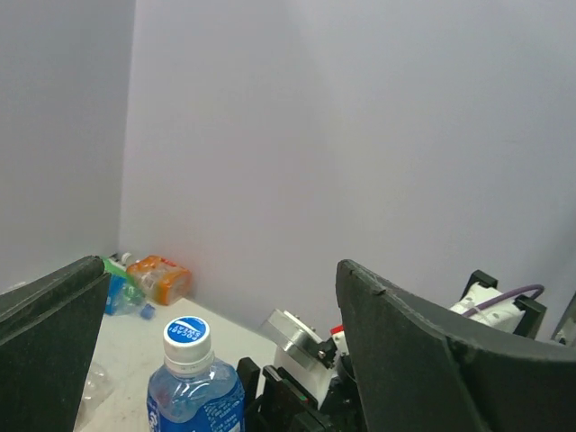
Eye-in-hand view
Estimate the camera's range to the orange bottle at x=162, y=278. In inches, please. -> 37.7 inches
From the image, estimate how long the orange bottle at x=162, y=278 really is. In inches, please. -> 6.5 inches
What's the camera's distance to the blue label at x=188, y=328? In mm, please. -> 243 millimeters
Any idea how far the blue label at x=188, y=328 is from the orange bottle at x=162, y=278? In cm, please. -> 73.3 centimeters
